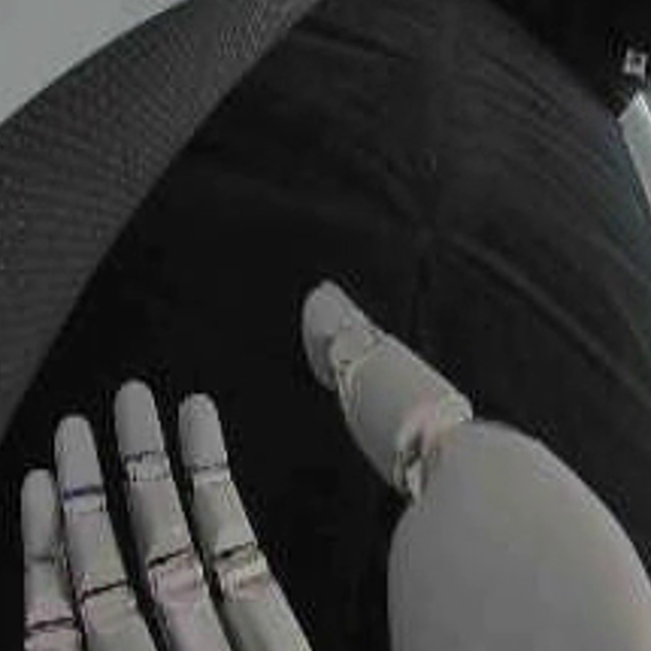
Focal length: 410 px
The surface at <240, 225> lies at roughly 0.361 meters from the camera.
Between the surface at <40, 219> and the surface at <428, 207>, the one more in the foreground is the surface at <40, 219>.
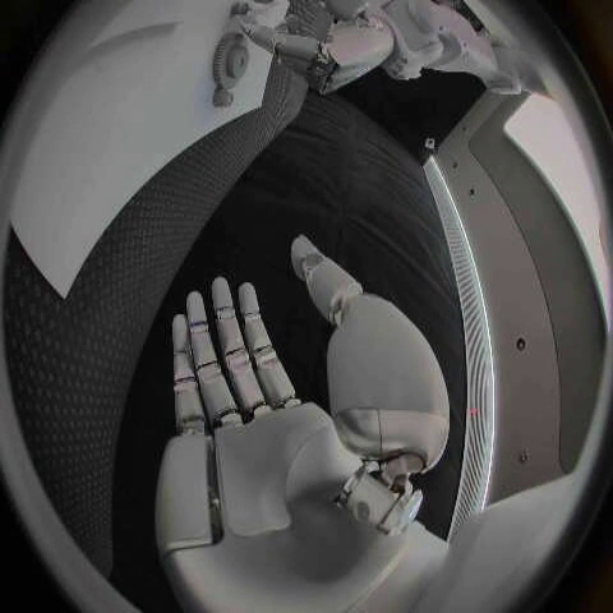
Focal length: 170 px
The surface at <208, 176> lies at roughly 0.212 meters from the camera.
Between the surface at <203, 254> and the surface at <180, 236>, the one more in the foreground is the surface at <180, 236>.
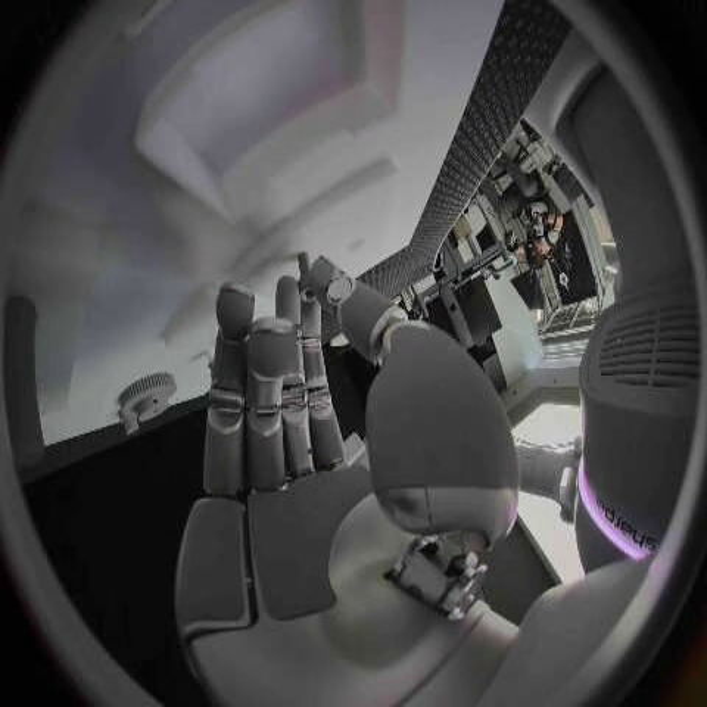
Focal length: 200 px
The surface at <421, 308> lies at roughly 1.111 meters from the camera.
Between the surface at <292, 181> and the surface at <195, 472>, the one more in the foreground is the surface at <292, 181>.
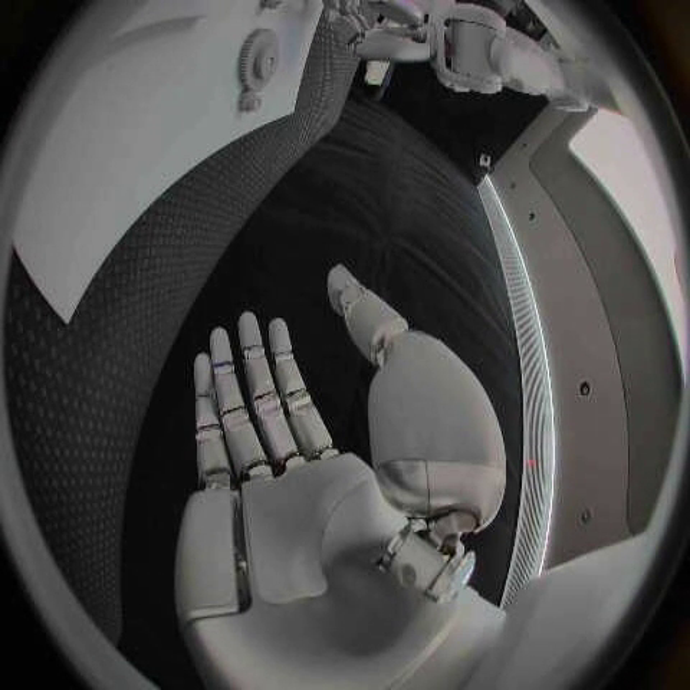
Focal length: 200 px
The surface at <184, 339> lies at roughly 0.213 meters from the camera.
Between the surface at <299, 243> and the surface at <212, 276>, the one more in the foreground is the surface at <212, 276>.
